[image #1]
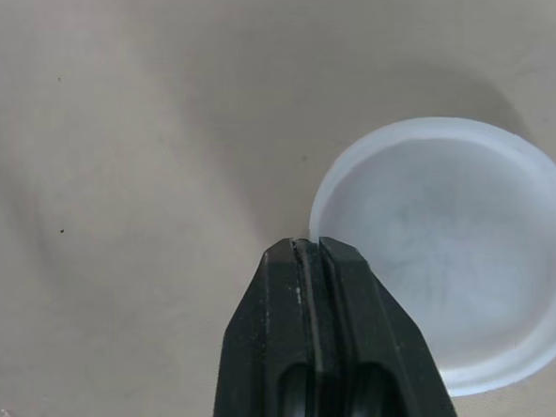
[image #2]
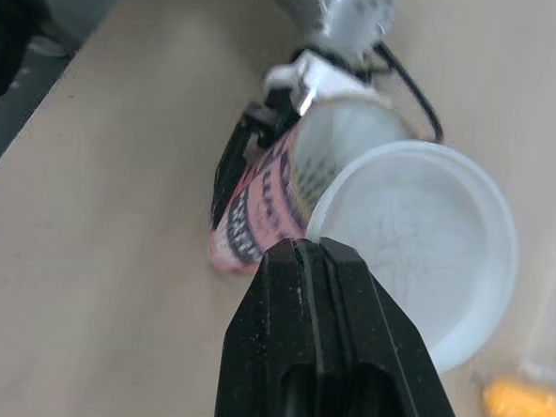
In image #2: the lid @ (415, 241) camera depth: 12.2 cm.
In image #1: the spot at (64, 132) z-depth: 11.6 cm.
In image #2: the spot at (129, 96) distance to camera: 25.5 cm.
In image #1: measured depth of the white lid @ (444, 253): 9.6 cm.
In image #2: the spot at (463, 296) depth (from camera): 11.8 cm.
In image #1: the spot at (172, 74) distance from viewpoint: 11.5 cm.
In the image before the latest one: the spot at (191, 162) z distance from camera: 11.3 cm.
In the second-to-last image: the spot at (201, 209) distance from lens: 11.2 cm.
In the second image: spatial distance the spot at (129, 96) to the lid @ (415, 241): 21.9 cm.
